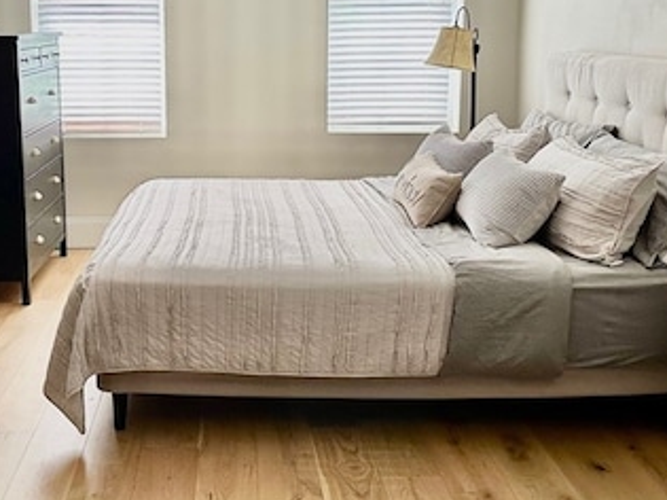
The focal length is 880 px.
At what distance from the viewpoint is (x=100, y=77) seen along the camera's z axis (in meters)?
4.90

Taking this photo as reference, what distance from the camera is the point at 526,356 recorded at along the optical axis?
107 inches

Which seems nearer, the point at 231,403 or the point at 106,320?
the point at 106,320

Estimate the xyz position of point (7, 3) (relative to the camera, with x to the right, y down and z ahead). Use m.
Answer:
(-1.85, -1.40, 4.71)

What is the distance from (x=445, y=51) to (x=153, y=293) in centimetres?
240

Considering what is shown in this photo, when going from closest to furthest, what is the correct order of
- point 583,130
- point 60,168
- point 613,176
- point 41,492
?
point 41,492, point 613,176, point 583,130, point 60,168

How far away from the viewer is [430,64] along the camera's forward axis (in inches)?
175

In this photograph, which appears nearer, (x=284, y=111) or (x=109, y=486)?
(x=109, y=486)

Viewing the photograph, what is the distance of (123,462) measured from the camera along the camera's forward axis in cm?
262

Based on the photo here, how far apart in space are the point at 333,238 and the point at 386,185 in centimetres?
112

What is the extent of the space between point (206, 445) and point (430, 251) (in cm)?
94

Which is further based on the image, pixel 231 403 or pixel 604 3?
pixel 604 3

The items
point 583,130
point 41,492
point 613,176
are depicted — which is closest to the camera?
point 41,492

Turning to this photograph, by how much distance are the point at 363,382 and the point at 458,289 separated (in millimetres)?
412

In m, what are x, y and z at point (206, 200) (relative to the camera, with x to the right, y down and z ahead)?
(-0.52, -0.20, 3.56)

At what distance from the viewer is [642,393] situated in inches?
114

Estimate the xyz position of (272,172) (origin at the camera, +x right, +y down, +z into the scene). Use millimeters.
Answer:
(-363, -454, 5107)

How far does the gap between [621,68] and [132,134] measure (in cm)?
272

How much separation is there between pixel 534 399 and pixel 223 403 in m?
1.03

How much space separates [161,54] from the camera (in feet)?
16.0

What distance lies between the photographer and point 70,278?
441 cm

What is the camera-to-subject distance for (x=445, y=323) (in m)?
2.68

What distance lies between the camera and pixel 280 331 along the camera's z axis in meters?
2.63
